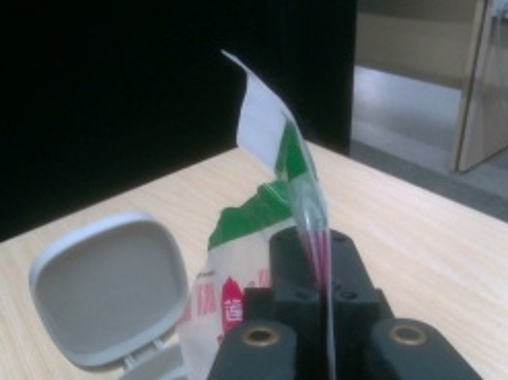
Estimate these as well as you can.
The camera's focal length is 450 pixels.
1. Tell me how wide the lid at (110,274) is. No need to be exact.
I'd estimate 3in.
